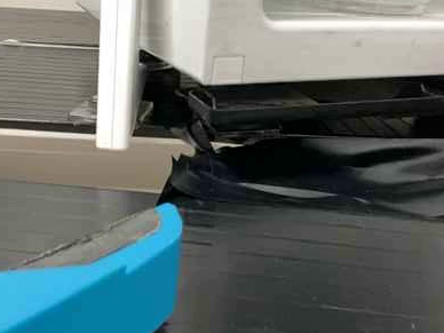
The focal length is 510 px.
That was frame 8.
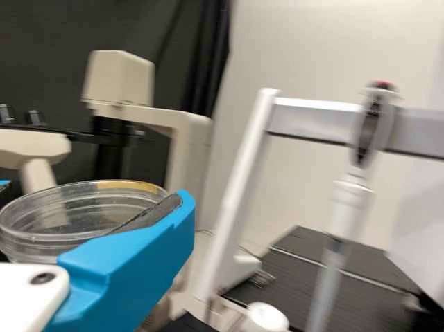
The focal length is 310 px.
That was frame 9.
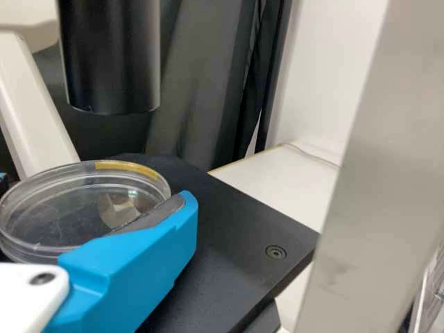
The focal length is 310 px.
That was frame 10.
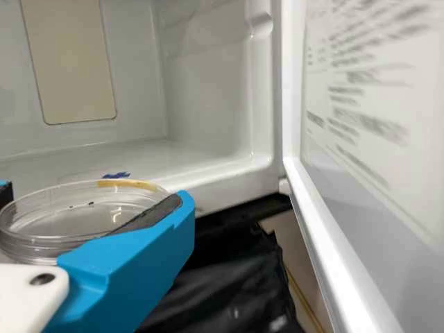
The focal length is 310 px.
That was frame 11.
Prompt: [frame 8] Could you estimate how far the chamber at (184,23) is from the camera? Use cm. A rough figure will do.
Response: Approx. 28cm

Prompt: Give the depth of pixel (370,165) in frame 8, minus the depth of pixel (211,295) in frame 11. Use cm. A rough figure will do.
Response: 9cm

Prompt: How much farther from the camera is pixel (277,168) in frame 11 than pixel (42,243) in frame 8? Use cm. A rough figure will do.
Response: 10cm

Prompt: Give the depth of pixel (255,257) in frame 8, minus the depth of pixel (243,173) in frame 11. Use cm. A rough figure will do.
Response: -8cm

